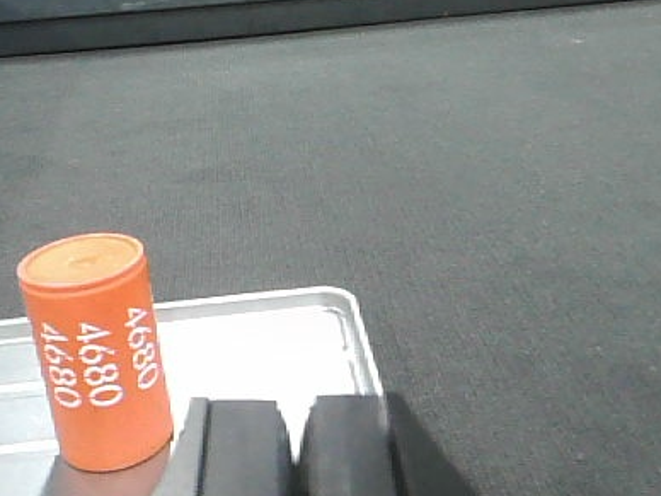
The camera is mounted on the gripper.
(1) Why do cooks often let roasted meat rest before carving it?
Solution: Resting lets the meat hold on to more of its juices when it is cut.
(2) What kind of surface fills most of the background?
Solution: A dark grey, textured surface
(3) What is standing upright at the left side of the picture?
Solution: It is an orange cylinder with the number 4680 printed on it several times in white.
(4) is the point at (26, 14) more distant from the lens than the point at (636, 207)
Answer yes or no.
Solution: Yes.
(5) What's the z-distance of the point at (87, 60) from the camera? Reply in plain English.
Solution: Approximately 0.962 metres.
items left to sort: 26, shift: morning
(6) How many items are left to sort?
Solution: There are 26 items left to sort.
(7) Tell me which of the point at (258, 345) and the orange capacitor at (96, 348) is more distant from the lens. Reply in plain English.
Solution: Probably the point at (258, 345).
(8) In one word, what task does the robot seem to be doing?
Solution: Picking
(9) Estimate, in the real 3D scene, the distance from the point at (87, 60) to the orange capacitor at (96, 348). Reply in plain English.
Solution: Looks like 0.739 metres.
